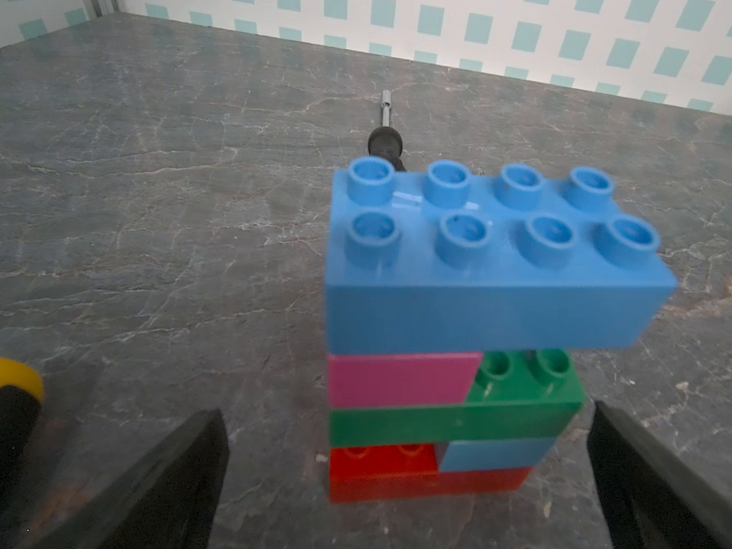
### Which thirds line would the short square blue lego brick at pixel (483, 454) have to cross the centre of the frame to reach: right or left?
Left.

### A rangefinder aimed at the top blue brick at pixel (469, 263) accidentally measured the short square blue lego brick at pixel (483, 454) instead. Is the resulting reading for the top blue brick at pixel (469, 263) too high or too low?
Too high.

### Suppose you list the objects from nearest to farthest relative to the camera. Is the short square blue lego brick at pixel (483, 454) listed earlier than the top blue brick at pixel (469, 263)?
No.

